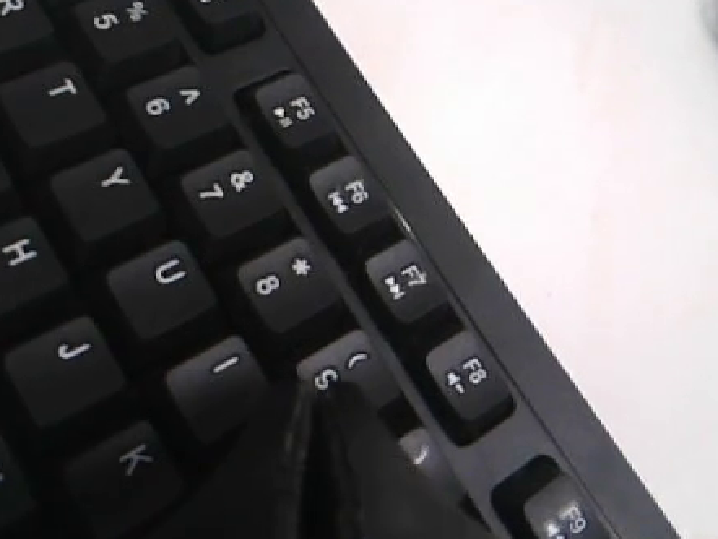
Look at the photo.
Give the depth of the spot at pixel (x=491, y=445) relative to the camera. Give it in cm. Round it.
14
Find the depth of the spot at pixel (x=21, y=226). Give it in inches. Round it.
5
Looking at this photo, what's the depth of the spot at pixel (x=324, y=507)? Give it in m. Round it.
0.10
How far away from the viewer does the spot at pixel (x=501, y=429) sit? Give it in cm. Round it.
14
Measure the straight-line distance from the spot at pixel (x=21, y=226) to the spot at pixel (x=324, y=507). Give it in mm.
67
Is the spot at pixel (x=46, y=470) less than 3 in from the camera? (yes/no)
no
